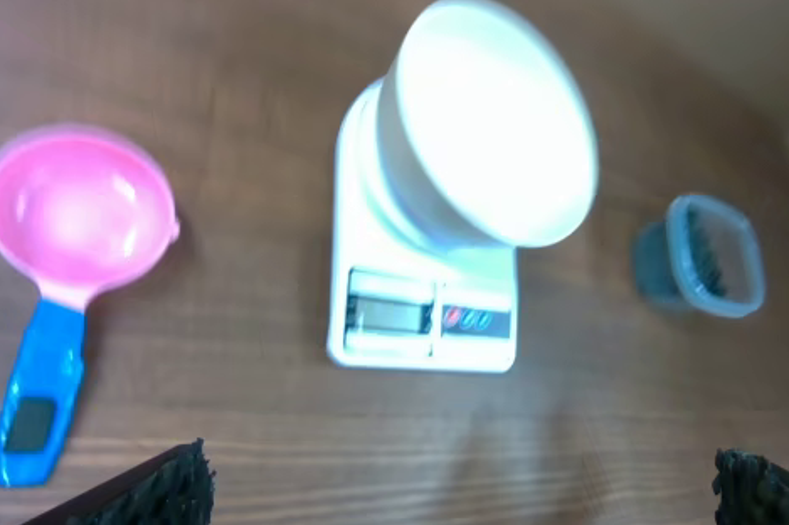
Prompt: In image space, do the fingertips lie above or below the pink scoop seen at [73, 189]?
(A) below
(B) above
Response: (A) below

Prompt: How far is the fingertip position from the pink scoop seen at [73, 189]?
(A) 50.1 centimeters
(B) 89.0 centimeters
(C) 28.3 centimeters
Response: (C) 28.3 centimeters

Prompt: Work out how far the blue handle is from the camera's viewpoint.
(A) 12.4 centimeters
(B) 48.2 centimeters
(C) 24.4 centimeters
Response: (C) 24.4 centimeters

